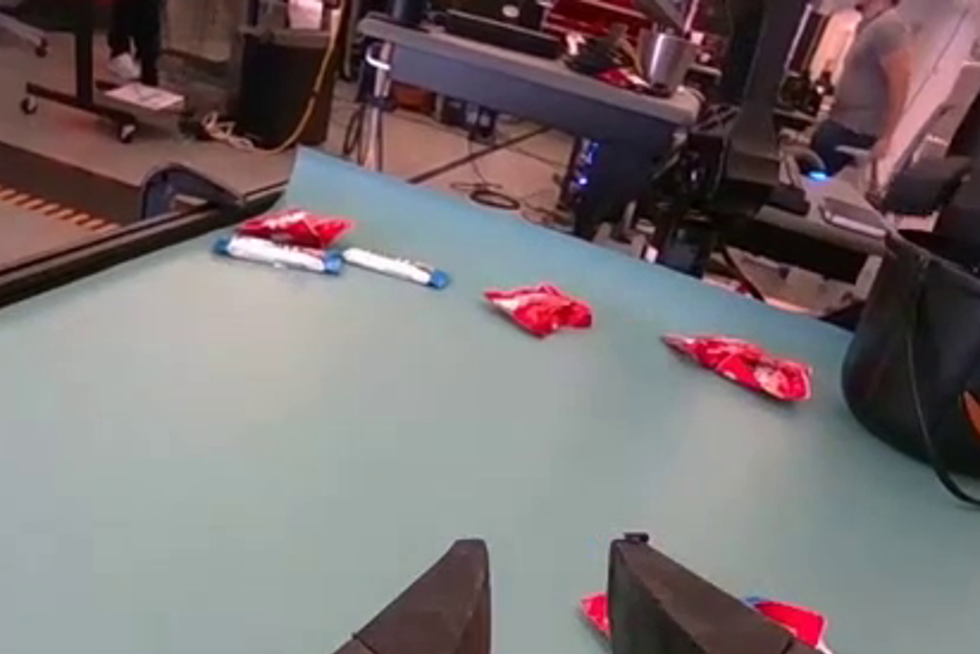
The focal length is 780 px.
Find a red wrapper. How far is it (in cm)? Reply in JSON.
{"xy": [737, 359], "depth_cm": 60.2}
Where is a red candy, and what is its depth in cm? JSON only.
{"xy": [540, 309], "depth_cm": 60.3}
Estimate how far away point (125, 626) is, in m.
0.266
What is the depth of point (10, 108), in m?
3.803
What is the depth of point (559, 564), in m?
0.352
